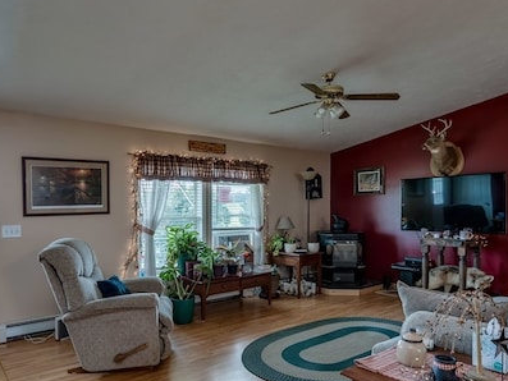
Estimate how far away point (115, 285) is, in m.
3.410
